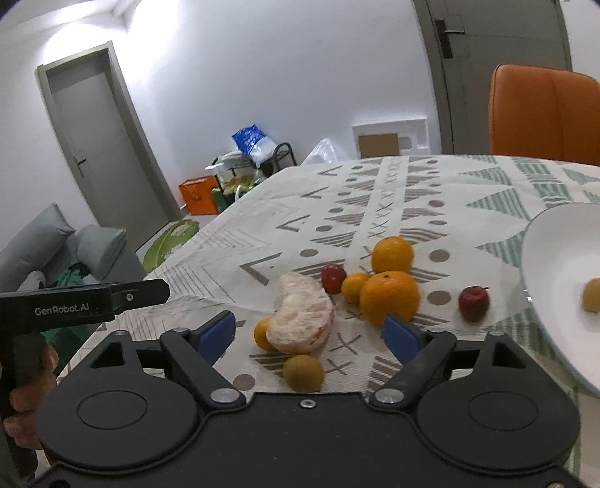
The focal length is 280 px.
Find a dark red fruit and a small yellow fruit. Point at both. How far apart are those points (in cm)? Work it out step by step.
Dark red fruit: at (332, 273), depth ≈ 23.1 cm
Small yellow fruit: at (303, 371), depth ≈ 16.2 cm
Gap across the image ≈ 6.0 cm
Depth gap = 23.1 − 16.2 = 6.9 cm
Distance = √(gap across the image² + depth gap²) = √(6.0² + 6.9²) = 9.1 cm
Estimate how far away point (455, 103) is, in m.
1.242
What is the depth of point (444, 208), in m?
0.284
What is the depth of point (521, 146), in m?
0.455
